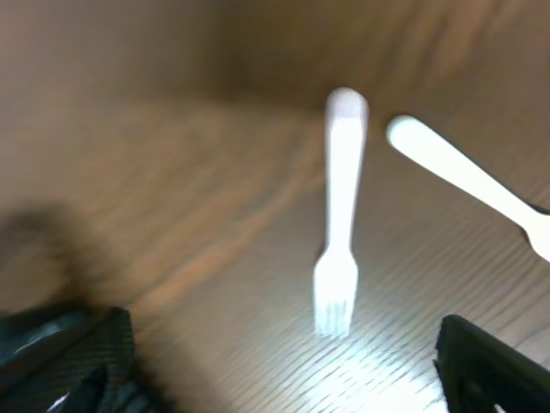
need to line the fingers up with the white fork @ (335, 271), which way, left or right?
right

how far do the fingers have to go forward to get to the white fork @ (335, 271)
(in centimetres) Digits only.
14.0

